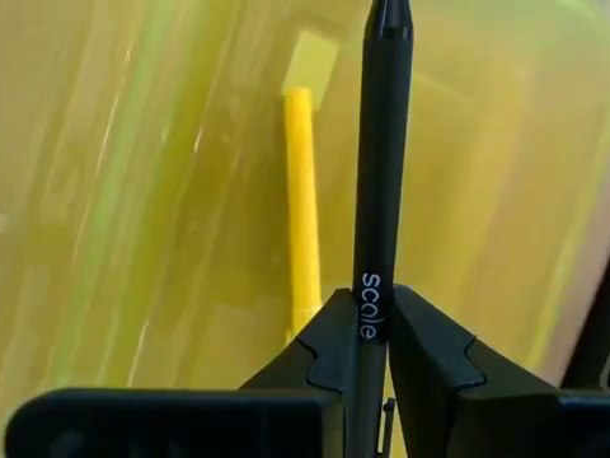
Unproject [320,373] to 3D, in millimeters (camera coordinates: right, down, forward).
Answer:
(2, 22, 62)

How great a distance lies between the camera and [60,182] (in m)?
0.126

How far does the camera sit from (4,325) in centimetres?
12.6

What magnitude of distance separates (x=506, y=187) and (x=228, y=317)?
0.134 meters

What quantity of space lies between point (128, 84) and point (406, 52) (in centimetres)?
8.7

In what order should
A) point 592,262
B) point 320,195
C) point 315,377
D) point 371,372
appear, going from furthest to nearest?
point 592,262
point 320,195
point 371,372
point 315,377

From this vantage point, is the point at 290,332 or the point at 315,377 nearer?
the point at 315,377

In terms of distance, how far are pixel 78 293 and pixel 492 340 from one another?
0.590ft

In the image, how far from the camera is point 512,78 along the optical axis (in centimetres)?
17.8

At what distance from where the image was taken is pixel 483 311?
0.630ft

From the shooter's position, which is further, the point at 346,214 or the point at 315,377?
the point at 346,214

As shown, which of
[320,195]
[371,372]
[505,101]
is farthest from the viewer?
[505,101]

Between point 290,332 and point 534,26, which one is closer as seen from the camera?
point 290,332

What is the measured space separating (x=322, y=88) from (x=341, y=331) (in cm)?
10.0

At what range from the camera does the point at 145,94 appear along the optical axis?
13.0cm

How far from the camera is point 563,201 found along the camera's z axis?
20.1cm

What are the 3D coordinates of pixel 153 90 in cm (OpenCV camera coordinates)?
(-4.8, -4.3, 13.0)

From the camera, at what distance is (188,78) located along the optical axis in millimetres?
133

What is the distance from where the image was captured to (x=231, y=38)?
0.445 feet

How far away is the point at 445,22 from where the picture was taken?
0.535ft

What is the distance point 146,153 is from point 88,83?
0.026 metres

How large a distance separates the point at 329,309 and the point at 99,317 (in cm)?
8.5

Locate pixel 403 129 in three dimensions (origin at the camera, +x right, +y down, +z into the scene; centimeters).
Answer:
(2.1, -2.2, 8.9)
